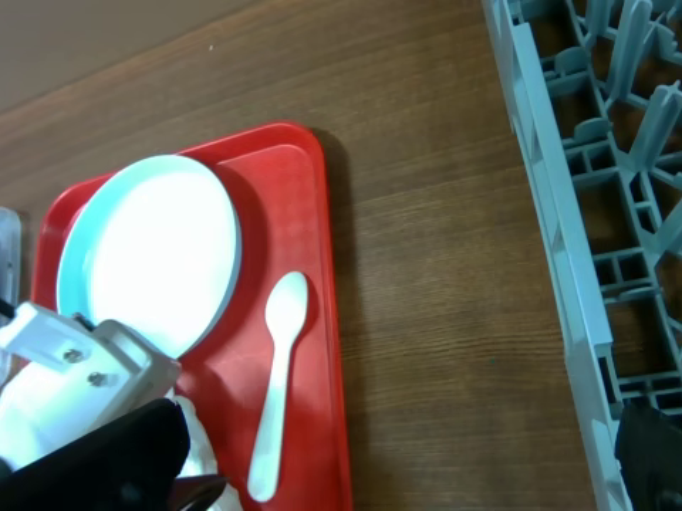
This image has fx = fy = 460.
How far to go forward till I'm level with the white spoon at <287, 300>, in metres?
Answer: 0.218
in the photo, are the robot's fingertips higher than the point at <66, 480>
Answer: yes
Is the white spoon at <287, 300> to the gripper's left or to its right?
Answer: left
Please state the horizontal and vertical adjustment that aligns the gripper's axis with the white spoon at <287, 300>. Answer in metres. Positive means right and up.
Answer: [-0.082, -0.098]
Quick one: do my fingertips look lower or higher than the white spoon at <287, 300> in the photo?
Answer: lower
